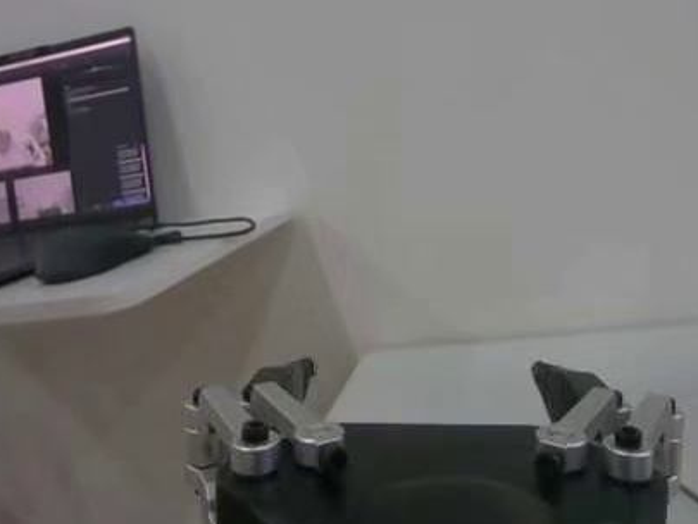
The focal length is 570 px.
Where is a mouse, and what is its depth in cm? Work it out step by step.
Location: (78, 252)
Endpoints: (34, 261), (154, 237)
Apparent span = sqrt((154 - 34)^2 + (261 - 237)^2) = 122 px
Physical span ≈ 10.4 cm
Depth = focal length * physical span / apparent span = 570 * 10.4 / 122 = 48.6 cm
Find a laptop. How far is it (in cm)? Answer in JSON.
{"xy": [35, 112], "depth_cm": 74.2}
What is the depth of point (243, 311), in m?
0.77
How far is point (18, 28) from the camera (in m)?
0.76
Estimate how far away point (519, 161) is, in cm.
67.6
